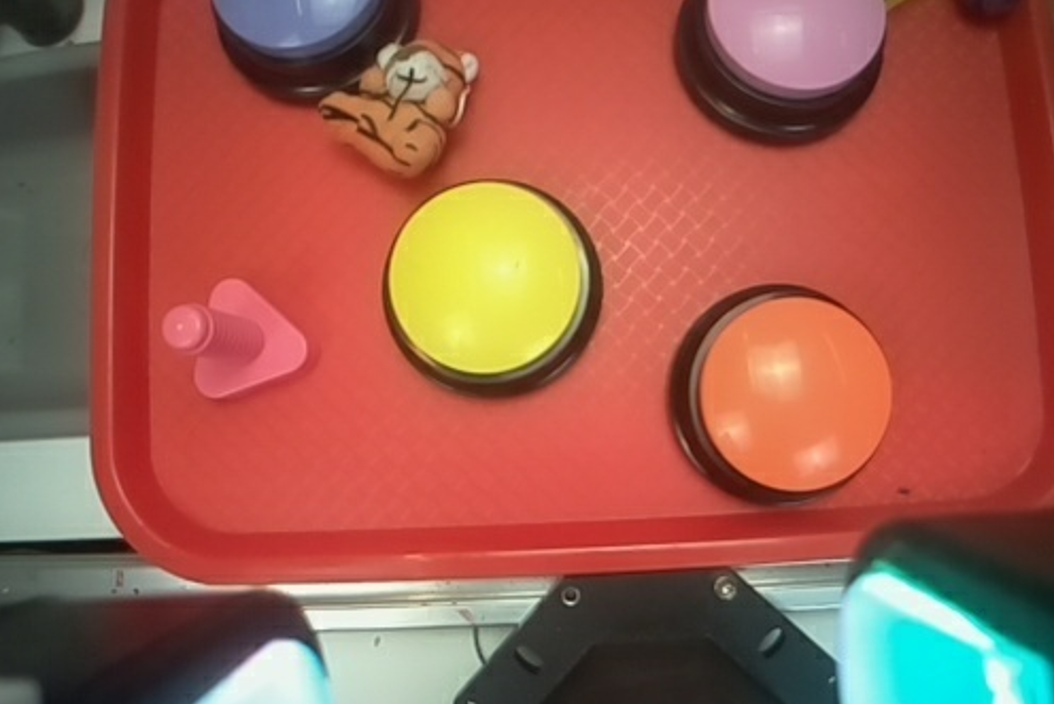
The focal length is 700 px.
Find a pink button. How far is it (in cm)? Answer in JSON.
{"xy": [791, 11], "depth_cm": 27.1}
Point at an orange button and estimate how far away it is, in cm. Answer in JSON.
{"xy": [791, 390], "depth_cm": 25.8}
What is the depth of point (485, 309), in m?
0.259
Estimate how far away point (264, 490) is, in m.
0.283
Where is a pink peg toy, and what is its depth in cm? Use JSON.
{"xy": [230, 337], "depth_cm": 26.0}
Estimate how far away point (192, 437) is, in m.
0.283
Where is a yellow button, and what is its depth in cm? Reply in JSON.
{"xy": [491, 281], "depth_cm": 25.9}
